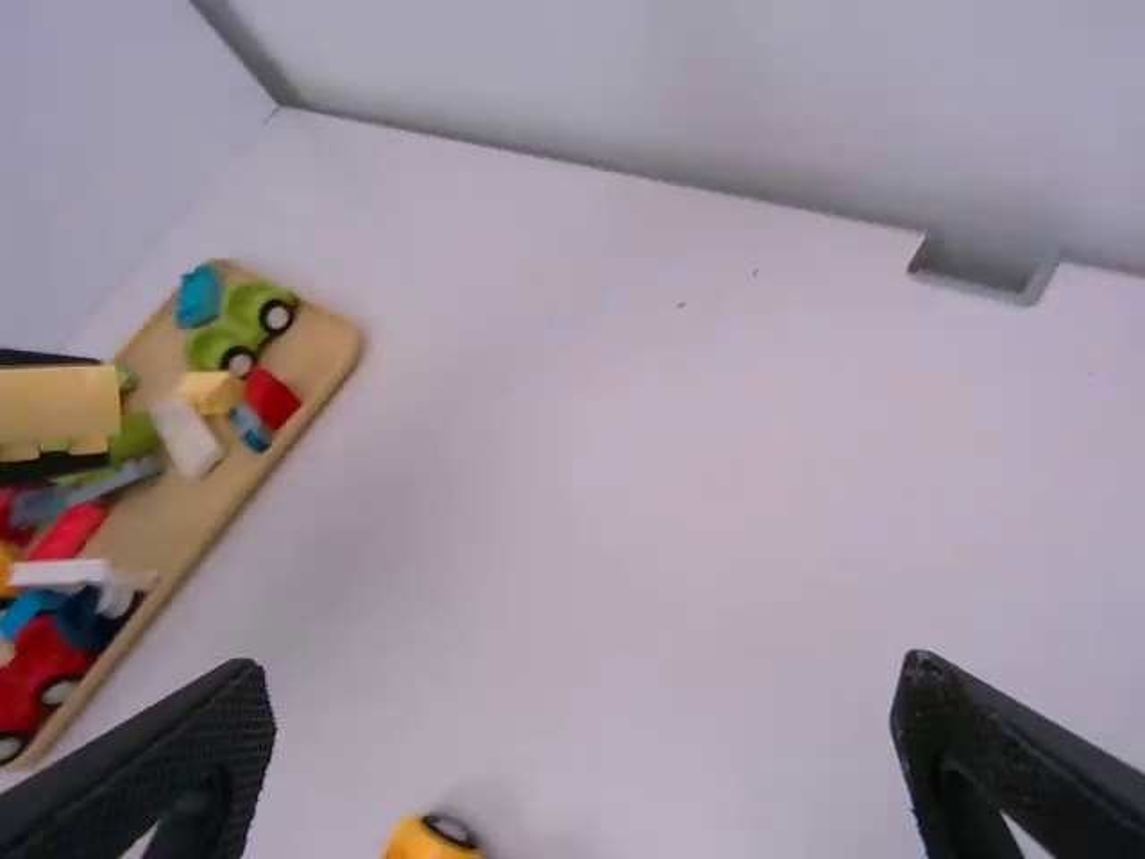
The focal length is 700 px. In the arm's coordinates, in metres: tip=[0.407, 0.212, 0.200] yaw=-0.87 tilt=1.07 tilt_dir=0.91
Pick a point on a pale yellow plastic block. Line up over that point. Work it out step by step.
Pale yellow plastic block: pixel (45, 401)
Going straight down, the gripper lands at: (795, 822)
Error right in the image: about -0.155 m
Error up in the image: about 0.089 m
Image right, in the arm's axes = (cos(yaw), sin(yaw)) = (cos(-0.87), sin(-0.87)) = (0.645, -0.764)
Image up, in the arm's axes = (-sin(yaw), cos(yaw)) = (0.764, 0.645)
Move = error right * image right + error up * image up = -0.155 * (0.645, -0.764) + 0.089 * (0.764, 0.645) = (-0.032, 0.176) m
Target = tip + move = (0.407, 0.212) + (-0.032, 0.176) = (0.375, 0.388) m
Length of the move = sqrt((-0.032)^2 + 0.176^2) = 0.179 m
Lined up already (within 0.02 m)? 0.179 >= 0.02, so no
